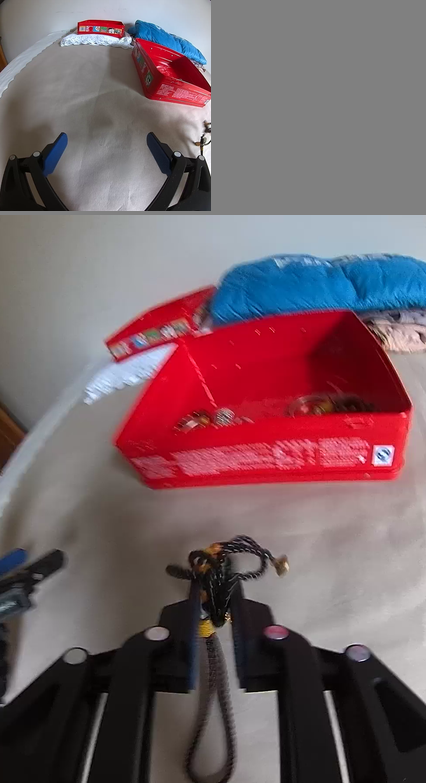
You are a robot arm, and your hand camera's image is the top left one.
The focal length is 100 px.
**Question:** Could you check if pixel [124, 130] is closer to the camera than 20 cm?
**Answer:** Yes.

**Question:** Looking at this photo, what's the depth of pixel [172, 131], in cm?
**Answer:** Approximately 16 cm.

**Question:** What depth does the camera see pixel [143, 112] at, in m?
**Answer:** Approximately 0.18 m.

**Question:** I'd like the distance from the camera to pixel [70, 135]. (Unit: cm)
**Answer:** Approximately 14 cm.

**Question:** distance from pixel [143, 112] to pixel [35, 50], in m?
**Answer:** Approximately 0.53 m.

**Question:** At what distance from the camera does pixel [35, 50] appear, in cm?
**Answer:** Approximately 34 cm.

